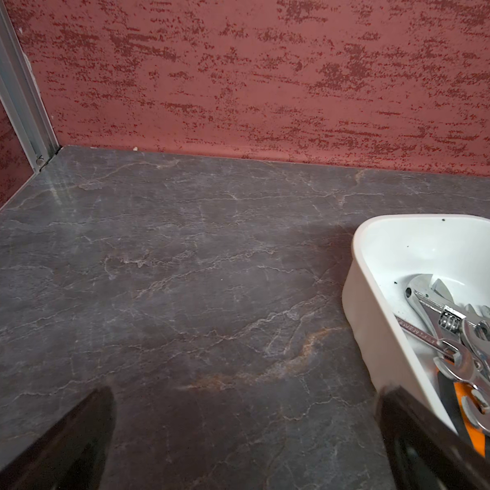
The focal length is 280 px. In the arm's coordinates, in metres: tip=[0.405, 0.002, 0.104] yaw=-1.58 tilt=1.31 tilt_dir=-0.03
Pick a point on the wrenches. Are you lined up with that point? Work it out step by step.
Wrenches: pixel (464, 354)
Where the gripper would land if lowered vertically: (232, 468)
Error right in the image ≈ 0.166 m
Error up in the image ≈ 0.061 m
Image right, in the arm's axes = (cos(yaw), sin(yaw)) = (cos(-1.58), sin(-1.58)) = (-0.009, -1.000)
Image up, in the arm's axes = (-sin(yaw), cos(yaw)) = (1.000, -0.009)
Move = error right × image right + error up × image up = 0.166 × (-0.009, -1.000) + 0.061 × (1.000, -0.009) = (0.060, -0.167) m
New position = tip + move = (0.405, 0.002) + (0.060, -0.167) = (0.465, -0.165) m
Distance to move = √(0.060² + (-0.167)²) = 0.177 m
Lined up (within 0.02 m)? 0.177 ≥ 0.02, so no
